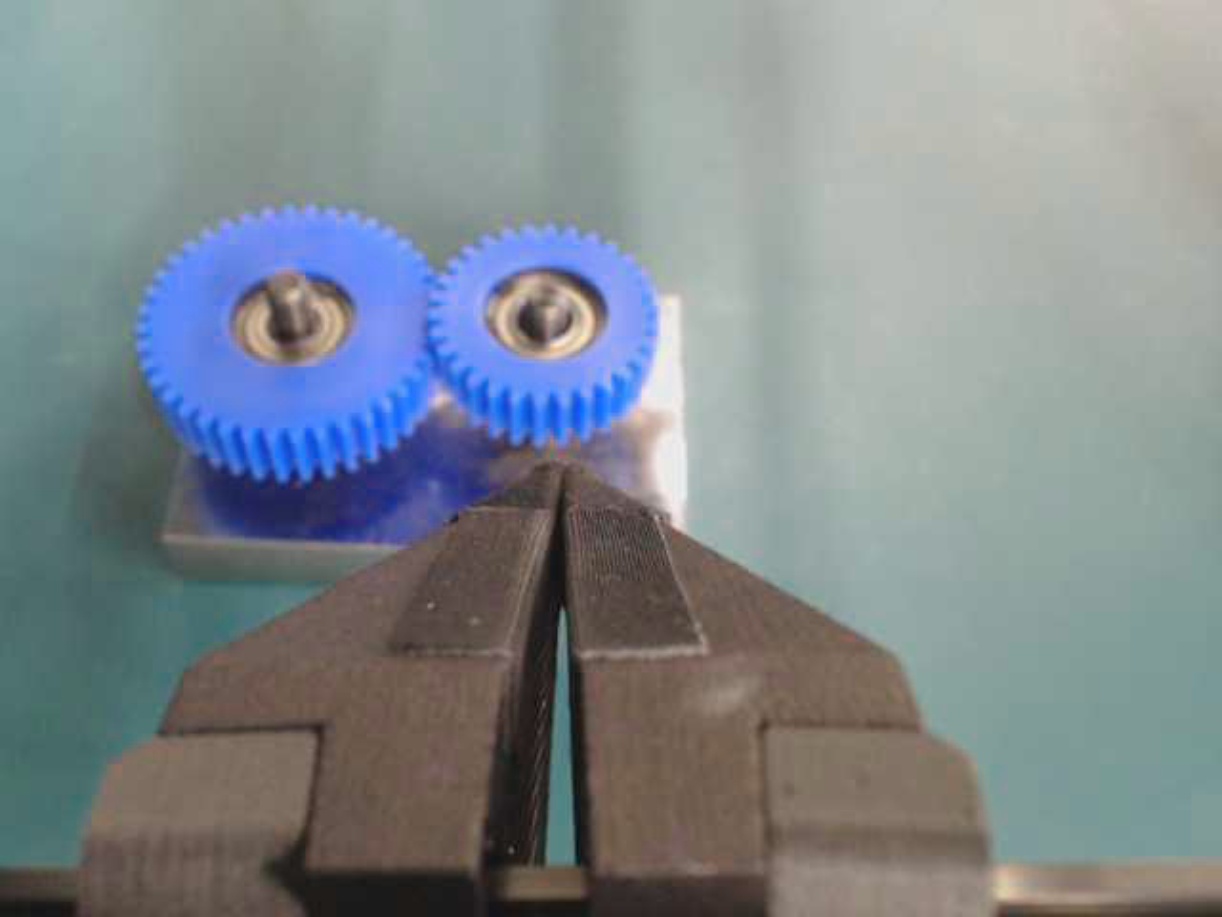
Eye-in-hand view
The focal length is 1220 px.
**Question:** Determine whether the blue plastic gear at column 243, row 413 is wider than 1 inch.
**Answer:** Yep

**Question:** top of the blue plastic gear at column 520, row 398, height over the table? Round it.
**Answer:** 3 inches

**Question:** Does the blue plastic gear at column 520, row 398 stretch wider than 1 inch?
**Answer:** Yep

